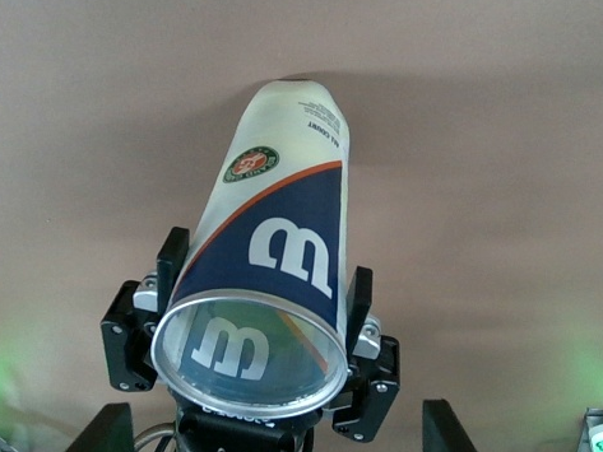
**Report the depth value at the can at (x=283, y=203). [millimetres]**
I'd estimate 211 millimetres.

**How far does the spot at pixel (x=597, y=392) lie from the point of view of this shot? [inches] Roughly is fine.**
Approximately 20 inches.

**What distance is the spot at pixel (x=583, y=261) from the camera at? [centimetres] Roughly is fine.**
Maybe 40 centimetres.

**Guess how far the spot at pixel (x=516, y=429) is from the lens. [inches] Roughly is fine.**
I'd say 23 inches.

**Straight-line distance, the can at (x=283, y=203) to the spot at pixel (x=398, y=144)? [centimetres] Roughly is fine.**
They're about 17 centimetres apart.

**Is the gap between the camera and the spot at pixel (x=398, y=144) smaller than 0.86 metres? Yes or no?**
Yes.

